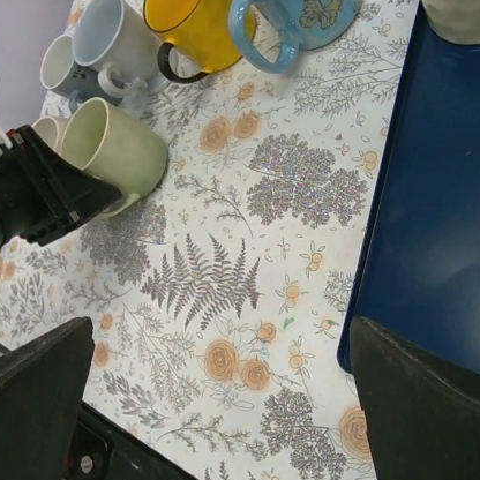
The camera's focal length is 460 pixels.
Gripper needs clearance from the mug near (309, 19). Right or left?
left
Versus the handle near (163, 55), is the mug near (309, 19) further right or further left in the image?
right
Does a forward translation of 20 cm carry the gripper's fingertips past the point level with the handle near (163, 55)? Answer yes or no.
No.
